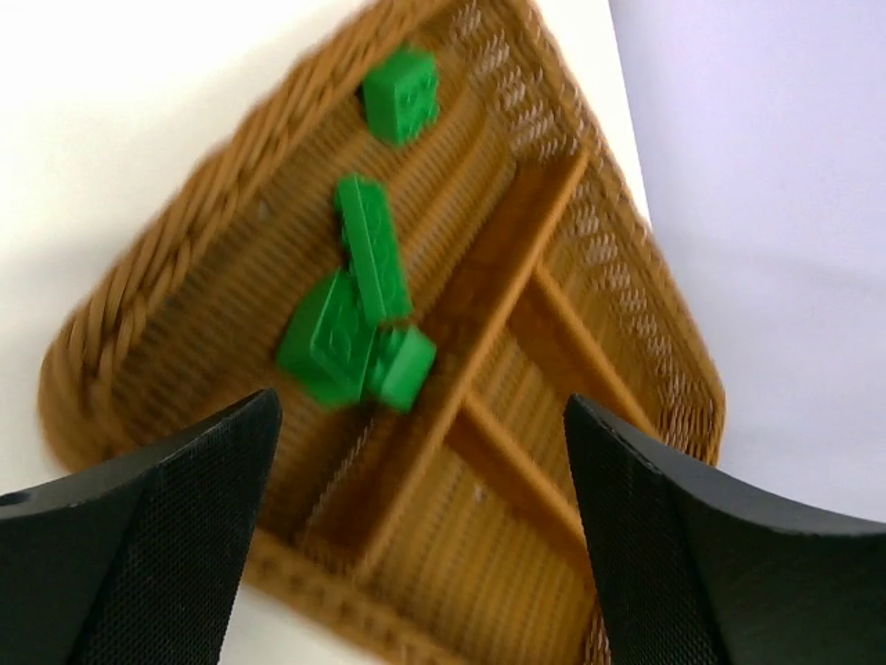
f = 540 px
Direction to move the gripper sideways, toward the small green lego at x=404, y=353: left.
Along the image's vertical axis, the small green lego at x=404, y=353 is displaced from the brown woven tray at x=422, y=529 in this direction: up.
